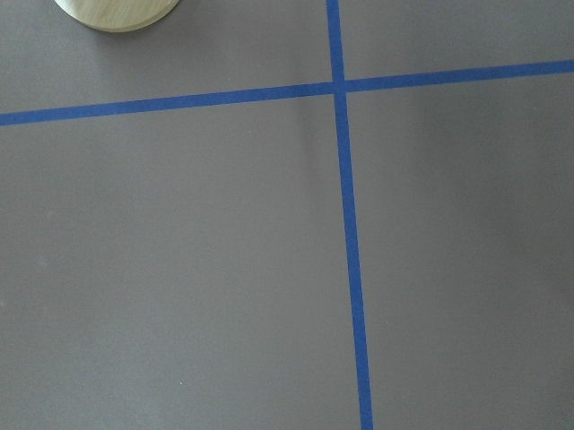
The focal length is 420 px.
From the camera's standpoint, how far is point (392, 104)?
336mm

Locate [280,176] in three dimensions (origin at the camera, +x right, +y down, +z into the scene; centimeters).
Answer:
(-0.6, -3.4, 34.1)

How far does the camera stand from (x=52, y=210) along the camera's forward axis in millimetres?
350

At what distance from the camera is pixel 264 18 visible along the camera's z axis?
1.107ft

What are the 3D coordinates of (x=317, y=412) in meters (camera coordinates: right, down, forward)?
(0.025, 0.162, 0.347)

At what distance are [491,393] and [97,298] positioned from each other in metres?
0.335

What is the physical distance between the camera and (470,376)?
34.0 cm

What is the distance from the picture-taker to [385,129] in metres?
0.337

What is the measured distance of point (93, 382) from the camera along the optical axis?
0.353 metres

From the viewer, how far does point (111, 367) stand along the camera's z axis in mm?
352

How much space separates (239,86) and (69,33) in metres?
0.149

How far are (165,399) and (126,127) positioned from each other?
23.0 centimetres

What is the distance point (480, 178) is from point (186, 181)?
239 millimetres

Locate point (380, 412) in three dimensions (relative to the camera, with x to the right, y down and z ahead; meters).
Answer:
(0.077, 0.161, 0.345)

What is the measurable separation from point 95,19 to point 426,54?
0.264 m

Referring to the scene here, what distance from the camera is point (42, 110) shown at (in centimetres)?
34.7

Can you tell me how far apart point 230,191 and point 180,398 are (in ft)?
0.588

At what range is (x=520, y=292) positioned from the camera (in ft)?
1.105
